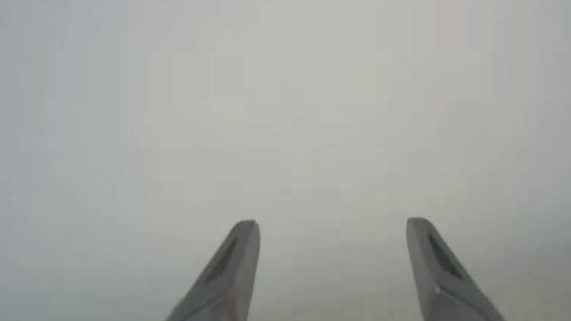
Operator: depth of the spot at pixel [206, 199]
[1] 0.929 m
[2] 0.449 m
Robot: 2
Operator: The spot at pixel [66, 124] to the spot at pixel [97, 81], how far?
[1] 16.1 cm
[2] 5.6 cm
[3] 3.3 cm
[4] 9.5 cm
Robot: 2
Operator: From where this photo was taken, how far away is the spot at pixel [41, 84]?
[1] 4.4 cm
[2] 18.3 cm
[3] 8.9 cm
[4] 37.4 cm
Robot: 4
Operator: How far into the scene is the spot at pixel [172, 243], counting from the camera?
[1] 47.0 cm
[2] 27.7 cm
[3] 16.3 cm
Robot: 1
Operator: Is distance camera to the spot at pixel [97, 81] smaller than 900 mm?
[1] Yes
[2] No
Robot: 1
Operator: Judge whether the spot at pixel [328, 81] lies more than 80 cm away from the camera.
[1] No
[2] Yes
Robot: 1
